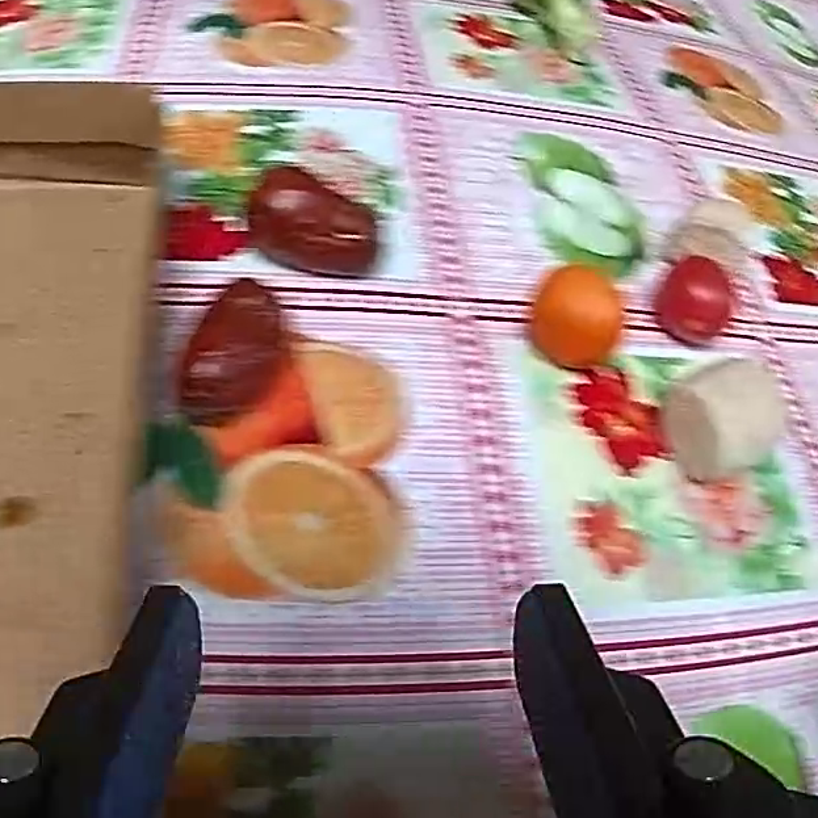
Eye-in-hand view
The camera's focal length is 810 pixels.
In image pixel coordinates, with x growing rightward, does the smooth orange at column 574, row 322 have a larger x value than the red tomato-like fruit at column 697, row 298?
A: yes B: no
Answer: B
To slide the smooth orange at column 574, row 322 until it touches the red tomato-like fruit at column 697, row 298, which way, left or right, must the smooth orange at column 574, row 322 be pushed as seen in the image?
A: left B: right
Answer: B
